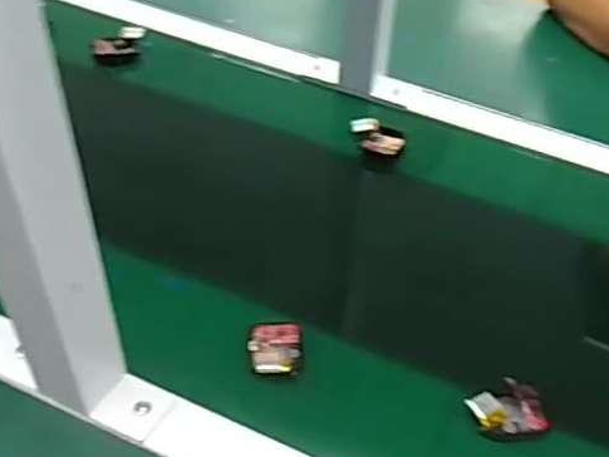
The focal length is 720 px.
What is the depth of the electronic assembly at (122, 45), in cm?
76.4
